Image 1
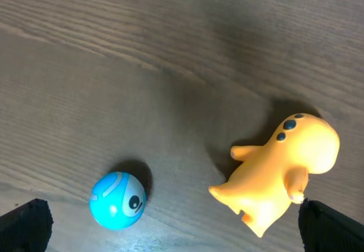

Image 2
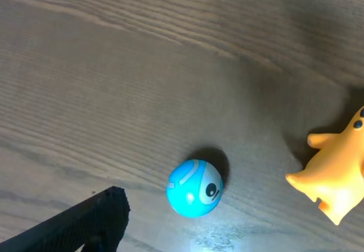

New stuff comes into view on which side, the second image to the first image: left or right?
Right.
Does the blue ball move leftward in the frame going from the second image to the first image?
Yes.
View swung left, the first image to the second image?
Yes.
